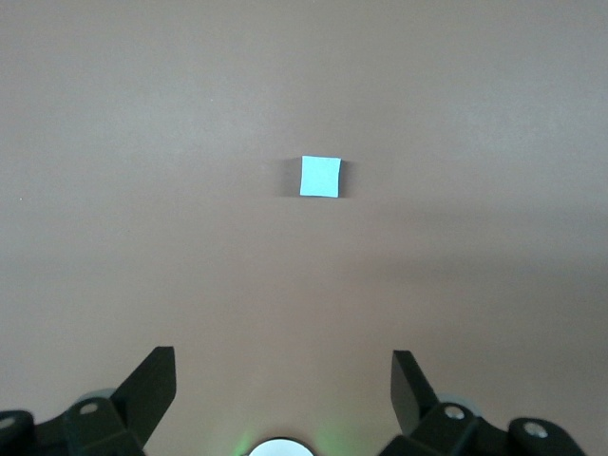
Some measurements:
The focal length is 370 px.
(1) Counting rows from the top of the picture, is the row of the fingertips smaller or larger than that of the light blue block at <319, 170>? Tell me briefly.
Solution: The row number is larger for the fingertips.
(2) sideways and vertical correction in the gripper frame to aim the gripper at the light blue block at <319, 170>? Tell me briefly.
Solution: It's 2.9 cm right and 12.1 cm up.
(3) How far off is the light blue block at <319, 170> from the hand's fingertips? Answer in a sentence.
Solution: The Euclidean distance from the gripper fingertips to the light blue block at <319, 170> is 42.7 cm.
